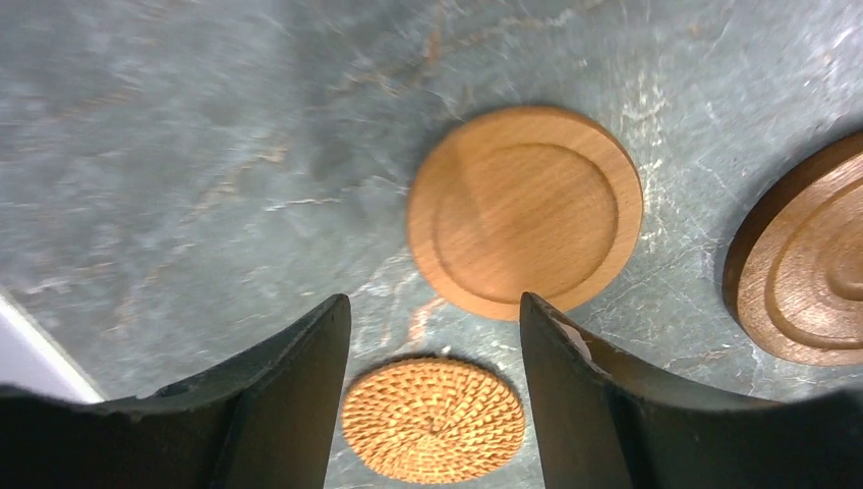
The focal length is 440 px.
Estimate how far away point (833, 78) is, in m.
0.144
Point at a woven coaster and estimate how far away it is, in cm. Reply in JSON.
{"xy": [433, 418], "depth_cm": 22.7}
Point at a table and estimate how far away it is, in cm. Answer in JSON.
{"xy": [153, 153], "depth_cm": 16.2}
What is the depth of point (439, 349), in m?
0.210
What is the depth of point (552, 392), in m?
0.105
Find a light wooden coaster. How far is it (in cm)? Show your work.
Location: (525, 209)
Edge pixels: (407, 232), (641, 190)
Apparent size = √((641 − 407)² + (232 − 190)²) = 238 px
Actual size ≈ 8.7 cm
Depth = focal length × actual size / apparent size = 440 × 8.7 / 238 = 16.1 cm
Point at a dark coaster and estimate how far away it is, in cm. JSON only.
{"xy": [804, 265], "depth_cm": 17.1}
